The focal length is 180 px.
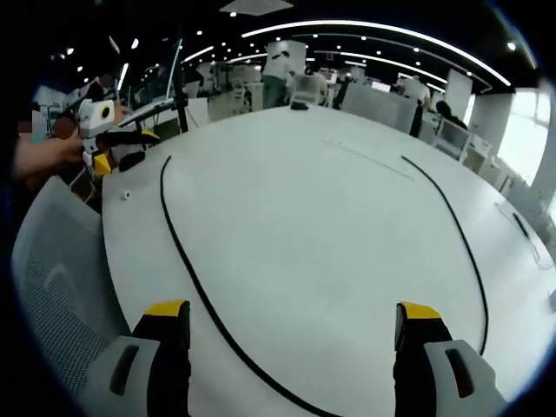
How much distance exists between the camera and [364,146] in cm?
50.3

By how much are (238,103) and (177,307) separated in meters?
5.081

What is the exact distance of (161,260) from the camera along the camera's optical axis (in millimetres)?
194

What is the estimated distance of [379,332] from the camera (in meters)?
0.141

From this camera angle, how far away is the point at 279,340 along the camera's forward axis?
141 mm

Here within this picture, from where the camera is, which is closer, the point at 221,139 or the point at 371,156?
the point at 371,156

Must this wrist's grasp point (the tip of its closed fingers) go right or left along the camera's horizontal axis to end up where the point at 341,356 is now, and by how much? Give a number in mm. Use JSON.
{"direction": "right", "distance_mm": 48}

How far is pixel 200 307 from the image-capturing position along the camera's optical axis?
15.8cm

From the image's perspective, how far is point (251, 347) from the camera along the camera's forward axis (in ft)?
0.439

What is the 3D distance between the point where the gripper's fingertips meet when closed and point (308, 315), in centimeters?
5.3

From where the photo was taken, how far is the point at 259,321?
153 millimetres

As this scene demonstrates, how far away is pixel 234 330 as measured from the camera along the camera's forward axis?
144 mm

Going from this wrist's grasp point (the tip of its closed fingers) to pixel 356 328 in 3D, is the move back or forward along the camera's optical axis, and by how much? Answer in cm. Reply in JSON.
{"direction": "forward", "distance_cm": 2.1}

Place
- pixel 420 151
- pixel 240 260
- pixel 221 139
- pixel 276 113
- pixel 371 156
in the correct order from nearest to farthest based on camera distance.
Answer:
pixel 240 260 < pixel 371 156 < pixel 221 139 < pixel 420 151 < pixel 276 113

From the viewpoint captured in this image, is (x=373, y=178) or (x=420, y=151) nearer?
(x=373, y=178)

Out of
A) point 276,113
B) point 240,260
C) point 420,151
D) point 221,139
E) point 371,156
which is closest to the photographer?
point 240,260

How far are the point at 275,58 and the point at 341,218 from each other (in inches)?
154.19

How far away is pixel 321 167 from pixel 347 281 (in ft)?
0.843

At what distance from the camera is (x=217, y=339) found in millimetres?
136

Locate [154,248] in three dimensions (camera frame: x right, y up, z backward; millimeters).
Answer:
(-180, -46, -205)

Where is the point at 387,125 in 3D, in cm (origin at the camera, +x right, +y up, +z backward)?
(59.4, 52.0, -84.8)

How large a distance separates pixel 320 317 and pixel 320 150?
1.286 ft

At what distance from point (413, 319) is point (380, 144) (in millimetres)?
614

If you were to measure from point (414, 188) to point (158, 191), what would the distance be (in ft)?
1.812

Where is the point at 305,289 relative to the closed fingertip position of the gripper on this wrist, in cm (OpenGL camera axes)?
(1.7, -1.5, -5.5)

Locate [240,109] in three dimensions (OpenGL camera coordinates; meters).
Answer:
(-1.089, 2.588, -3.874)
